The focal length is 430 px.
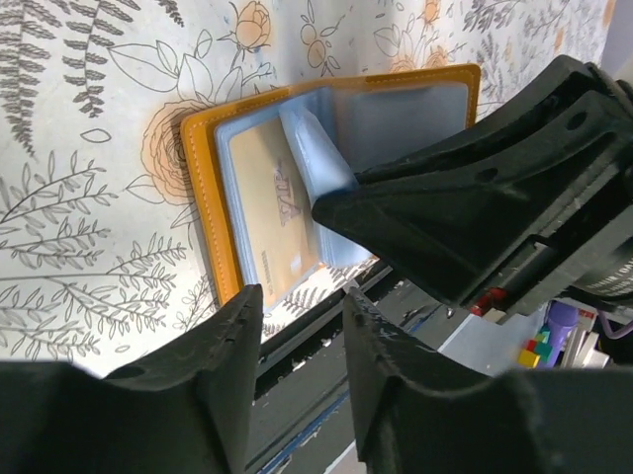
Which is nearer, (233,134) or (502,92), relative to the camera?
(233,134)

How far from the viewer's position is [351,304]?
0.426 ft

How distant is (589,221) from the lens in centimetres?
15.6

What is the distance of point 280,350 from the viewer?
0.247m

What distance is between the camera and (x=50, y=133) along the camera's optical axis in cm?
12.9

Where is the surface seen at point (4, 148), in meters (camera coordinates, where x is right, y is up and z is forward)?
(-0.091, 0.026, 0.121)

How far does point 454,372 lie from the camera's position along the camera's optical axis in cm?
7.5

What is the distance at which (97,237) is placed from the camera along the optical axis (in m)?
0.148

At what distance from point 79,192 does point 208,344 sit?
83 mm

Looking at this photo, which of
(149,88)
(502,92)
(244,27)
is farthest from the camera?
(502,92)

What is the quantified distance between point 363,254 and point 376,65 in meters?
0.104

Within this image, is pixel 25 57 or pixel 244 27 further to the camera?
pixel 244 27

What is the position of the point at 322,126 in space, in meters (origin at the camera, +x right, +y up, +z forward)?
(0.003, 0.052, 0.202)

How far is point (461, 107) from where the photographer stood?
0.201 m

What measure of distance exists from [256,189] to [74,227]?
73mm

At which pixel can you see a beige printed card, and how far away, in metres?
(276, 206), 0.197 metres

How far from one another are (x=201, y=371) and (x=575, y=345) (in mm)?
1465

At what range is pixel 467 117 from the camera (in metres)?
0.211
